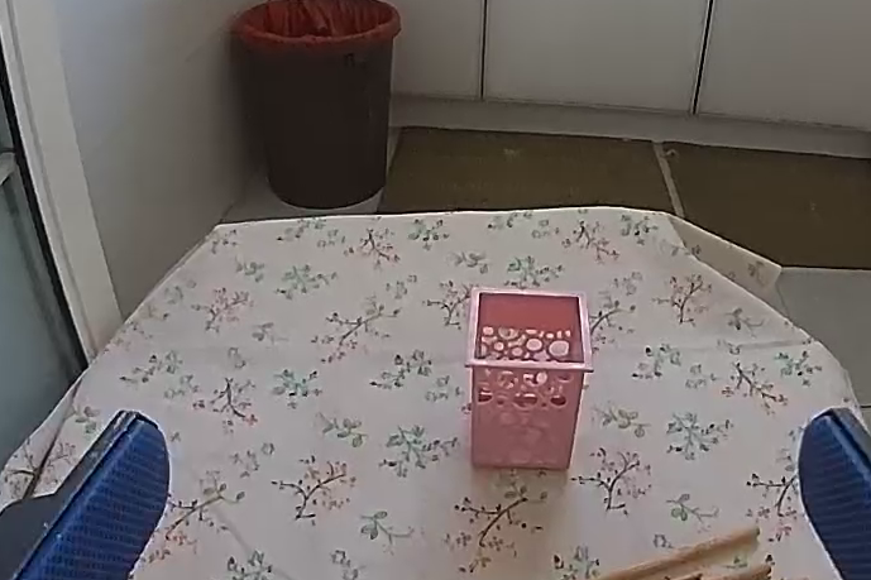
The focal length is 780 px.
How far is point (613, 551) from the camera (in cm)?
45.7
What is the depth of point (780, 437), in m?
0.54
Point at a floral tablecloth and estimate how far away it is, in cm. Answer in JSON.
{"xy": [285, 387], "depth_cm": 57.0}
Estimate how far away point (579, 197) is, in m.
1.34
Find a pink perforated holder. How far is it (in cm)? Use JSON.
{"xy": [525, 397], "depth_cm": 47.8}
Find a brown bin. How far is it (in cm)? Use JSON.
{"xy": [319, 100], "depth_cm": 116.4}
